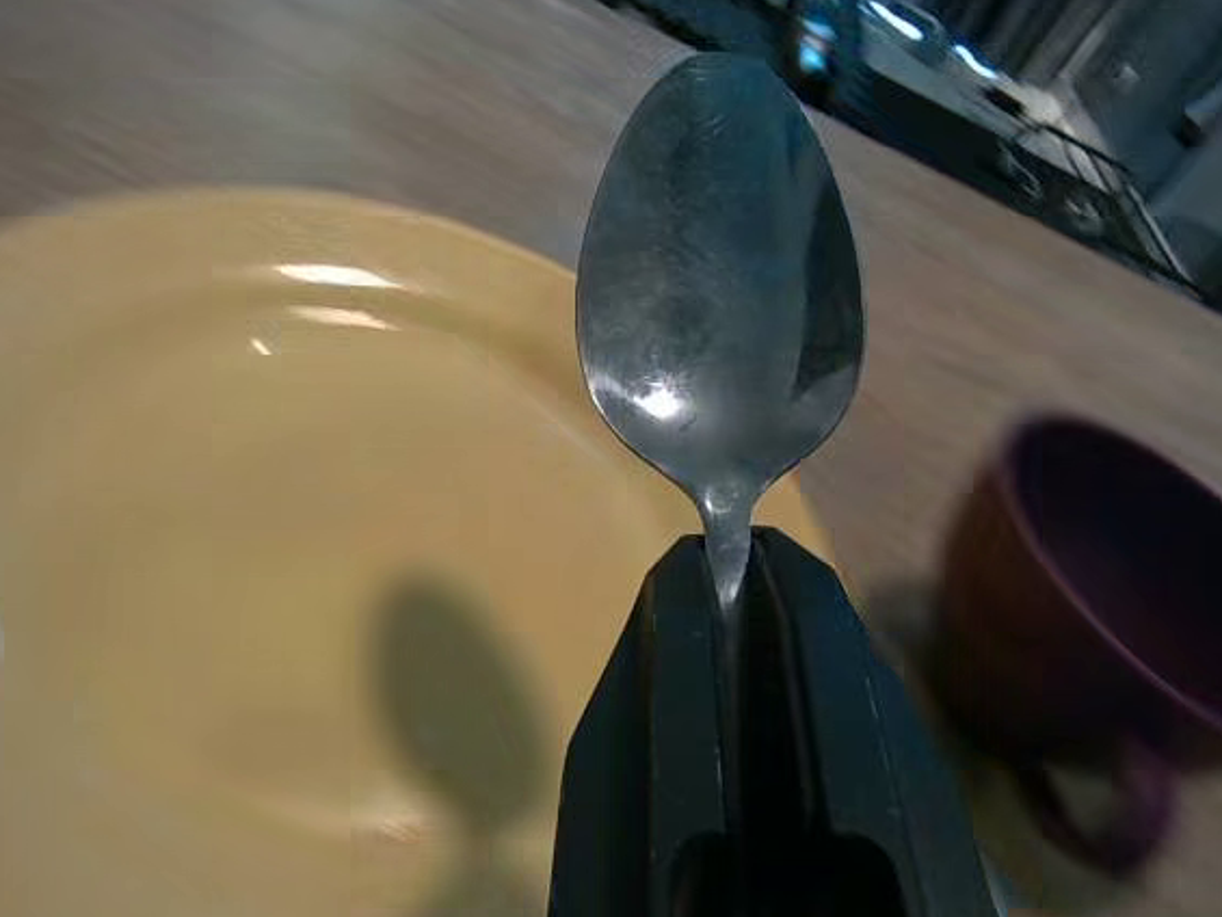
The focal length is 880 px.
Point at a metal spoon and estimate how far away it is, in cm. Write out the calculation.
Pixel: (721, 284)
Opposite edges: (578, 339), (861, 339)
Span in pixels = 861 − 578 = 283 px
True span ≈ 3.9 cm
Distance from the camera = focal length × true span / span in pixels = 880 × 3.9 / 283 = 12.1 cm
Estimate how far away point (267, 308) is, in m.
0.206
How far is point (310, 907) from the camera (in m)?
0.128
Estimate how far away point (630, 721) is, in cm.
7.6
